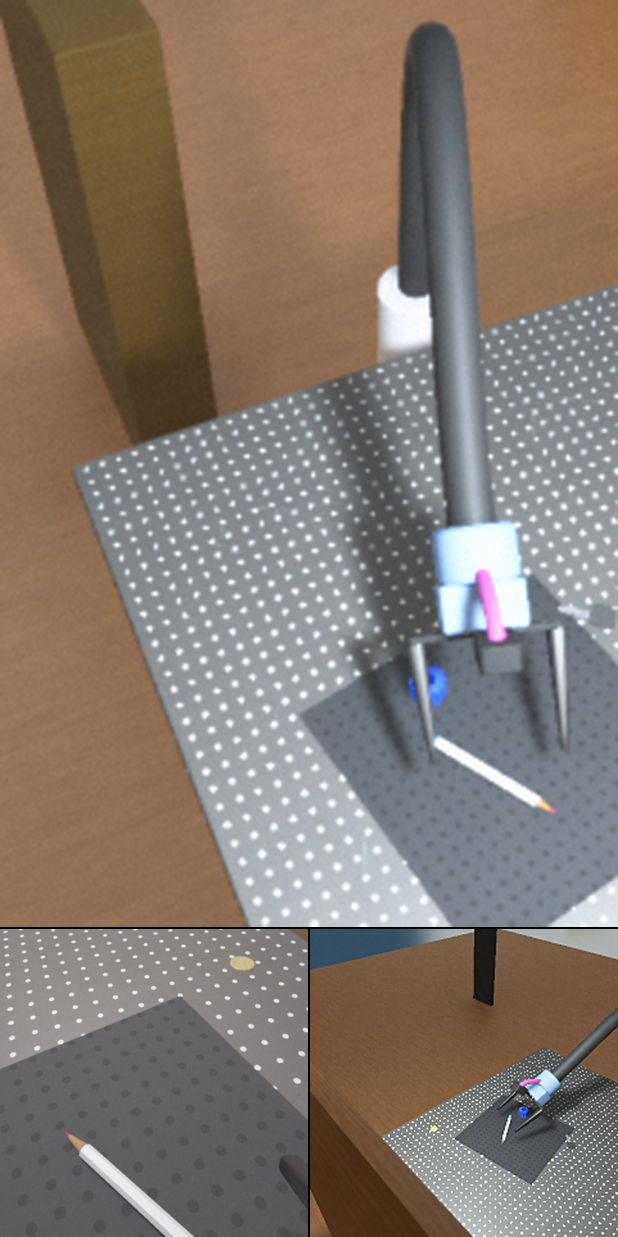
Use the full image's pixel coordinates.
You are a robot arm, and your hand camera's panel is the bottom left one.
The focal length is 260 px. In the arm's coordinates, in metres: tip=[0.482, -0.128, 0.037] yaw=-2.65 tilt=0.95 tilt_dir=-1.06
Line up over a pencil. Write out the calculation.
Pencil: pixel (129, 1190)
Going straight down, the gripper lands at: (141, 1191)
Error right in the image: about -0.007 m
Error up in the image: about 0.000 m
Image right, in the arm's axes = (cos(yaw), sin(yaw)) = (cos(-2.65), sin(-2.65)) = (-0.882, -0.472)
Image up, in the arm's axes = (-sin(yaw), cos(yaw)) = (0.472, -0.882)
Move = error right * image right + error up * image up = -0.007 * (-0.882, -0.472) + 0.000 * (0.472, -0.882) = (0.006, 0.003) m
New position = tip + move = (0.482, -0.128) + (0.006, 0.003) = (0.488, -0.125) m
Distance to move = sqrt(0.006^2 + 0.003^2) = 0.007 m
Lined up before the move (within 0.02 m)? 0.007 < 0.02, so yes
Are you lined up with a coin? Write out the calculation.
Coin: pixel (242, 964)
Going straight down, the gripper lands at: (141, 1191)
Error right in the image: about 0.102 m
Error up in the image: about 0.199 m
Image right, in the arm's axes = (cos(yaw), sin(yaw)) = (cos(-2.65), sin(-2.65)) = (-0.882, -0.472)
Image up, in the arm's axes = (-sin(yaw), cos(yaw)) = (0.472, -0.882)
Move = error right * image right + error up * image up = 0.102 * (-0.882, -0.472) + 0.199 * (0.472, -0.882) = (0.004, -0.224) m
New position = tip + move = (0.482, -0.128) + (0.004, -0.224) = (0.486, -0.352) m
Distance to move = sqrt(0.004^2 + (-0.224)^2) = 0.224 m
Lined up (within 0.02 m)? 0.224 >= 0.02, so no
